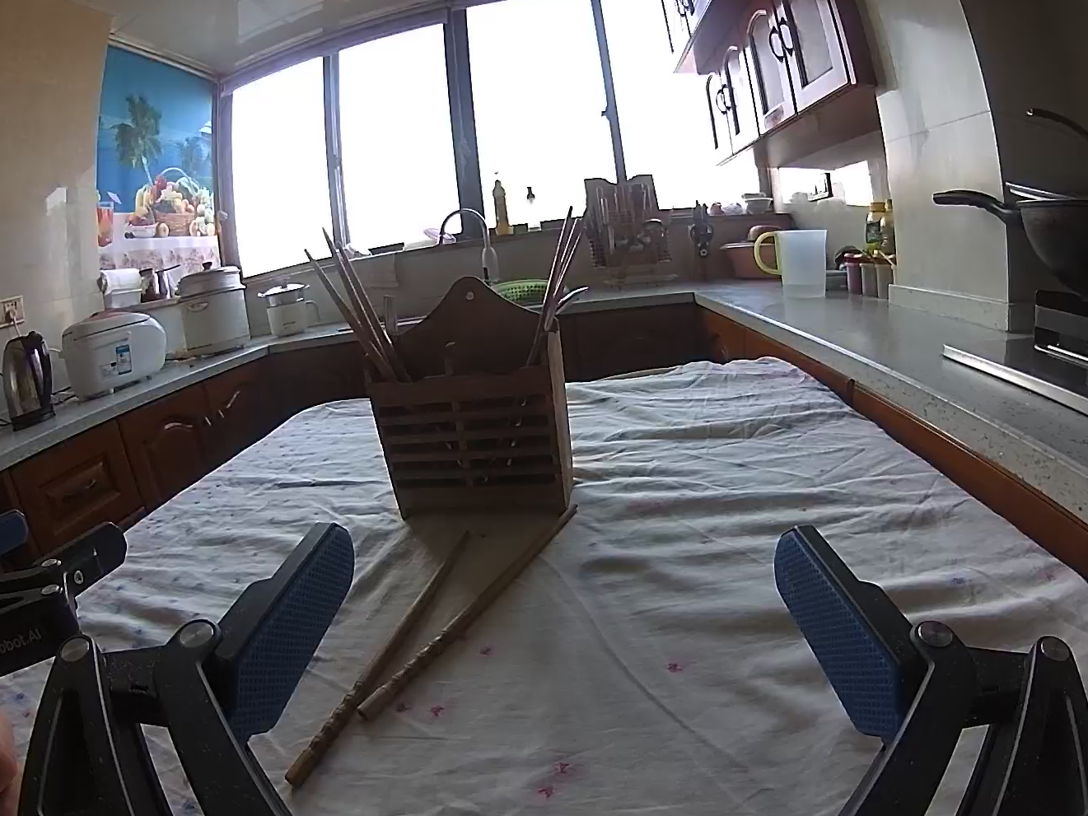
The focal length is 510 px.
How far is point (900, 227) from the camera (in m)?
0.803
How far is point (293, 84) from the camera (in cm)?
201.1
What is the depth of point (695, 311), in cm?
144.5
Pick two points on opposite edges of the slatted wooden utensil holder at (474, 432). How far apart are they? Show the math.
Real size: about 19.1 cm
Edges: (456, 281), (476, 509)
Size in pixels = sqrt((476 - 456)^2 + (509 - 281)^2) = 229 px
